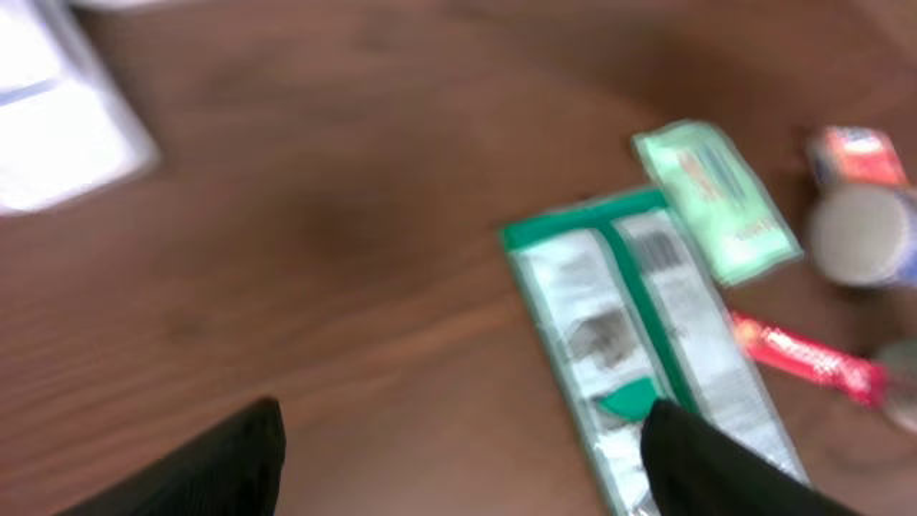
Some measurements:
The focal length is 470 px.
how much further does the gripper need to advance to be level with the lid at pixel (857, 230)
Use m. 0.250 m.
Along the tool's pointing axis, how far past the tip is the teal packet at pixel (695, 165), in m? 0.283 m.
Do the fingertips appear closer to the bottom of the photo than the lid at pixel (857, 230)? Yes.
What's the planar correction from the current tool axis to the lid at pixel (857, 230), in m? Right by 0.297 m, down by 0.061 m.
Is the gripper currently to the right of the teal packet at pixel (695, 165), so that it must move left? No.
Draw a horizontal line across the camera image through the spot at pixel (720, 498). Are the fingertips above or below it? Above.
